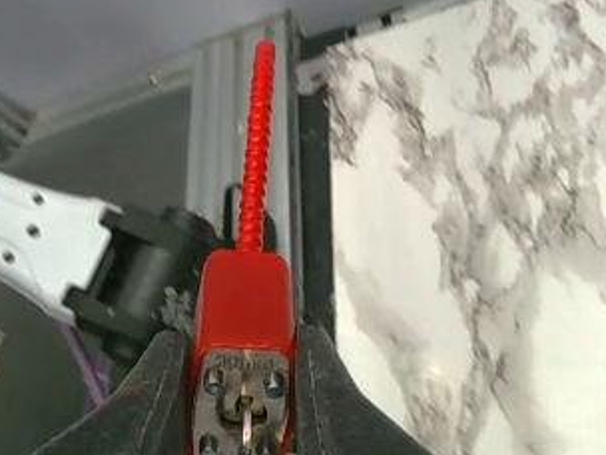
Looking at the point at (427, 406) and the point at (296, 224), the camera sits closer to the point at (427, 406).
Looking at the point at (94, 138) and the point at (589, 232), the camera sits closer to the point at (589, 232).
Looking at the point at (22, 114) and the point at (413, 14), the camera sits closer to the point at (413, 14).
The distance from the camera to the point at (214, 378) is thirteen centimetres.
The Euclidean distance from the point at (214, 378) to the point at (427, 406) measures thirty-five centimetres.
